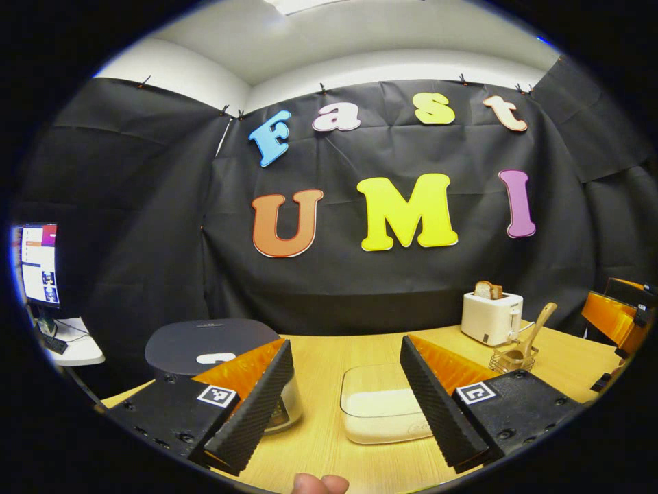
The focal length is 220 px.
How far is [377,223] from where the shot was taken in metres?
0.707

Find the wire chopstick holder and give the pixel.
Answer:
(510, 363)

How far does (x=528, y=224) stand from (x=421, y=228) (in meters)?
0.408

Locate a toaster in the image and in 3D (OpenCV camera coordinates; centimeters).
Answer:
[491, 317], at (40.8, 20.5, 40.9)

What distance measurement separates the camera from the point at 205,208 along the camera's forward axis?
3.053 ft

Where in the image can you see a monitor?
[39, 264]

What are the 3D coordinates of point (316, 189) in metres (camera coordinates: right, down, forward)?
(-0.052, -0.253, 0.811)

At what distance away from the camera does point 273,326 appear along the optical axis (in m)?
0.774

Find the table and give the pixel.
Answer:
(570, 357)

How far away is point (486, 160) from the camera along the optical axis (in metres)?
0.597

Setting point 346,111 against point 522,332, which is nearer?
point 522,332

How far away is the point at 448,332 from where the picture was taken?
23.01 inches

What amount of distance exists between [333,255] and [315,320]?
27.1 centimetres

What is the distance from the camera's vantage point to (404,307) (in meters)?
0.669

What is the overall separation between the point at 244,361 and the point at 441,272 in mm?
676

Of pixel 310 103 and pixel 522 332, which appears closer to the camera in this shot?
pixel 522 332

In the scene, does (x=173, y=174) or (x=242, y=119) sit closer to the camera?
(x=173, y=174)

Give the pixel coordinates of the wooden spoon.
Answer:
(534, 332)

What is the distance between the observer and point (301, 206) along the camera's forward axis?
816 mm

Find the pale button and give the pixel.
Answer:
(216, 358)

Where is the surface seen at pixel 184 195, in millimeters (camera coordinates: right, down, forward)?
(-690, -270, 833)

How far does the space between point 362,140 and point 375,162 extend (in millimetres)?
141

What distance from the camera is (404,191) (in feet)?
2.245
